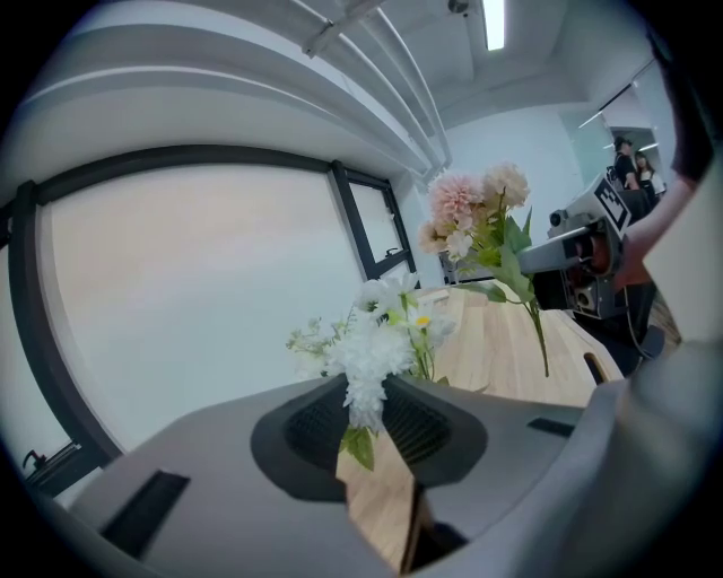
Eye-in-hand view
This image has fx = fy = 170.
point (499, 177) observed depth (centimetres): 11.2
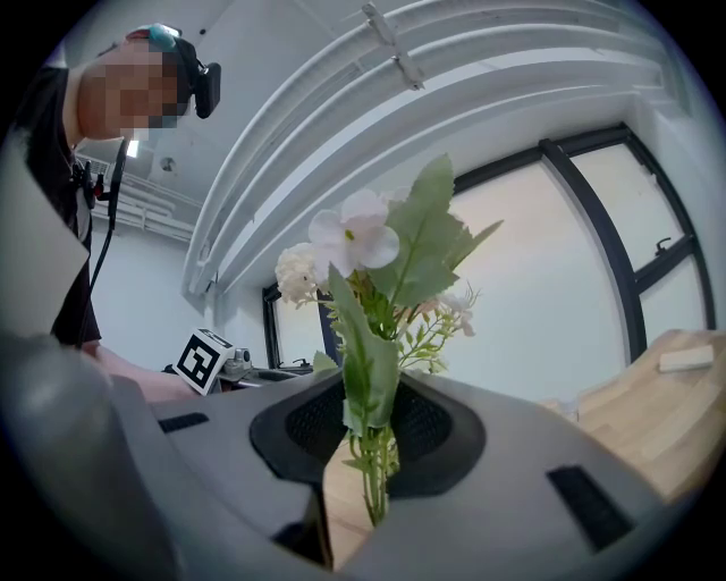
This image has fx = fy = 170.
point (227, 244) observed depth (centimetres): 117.8
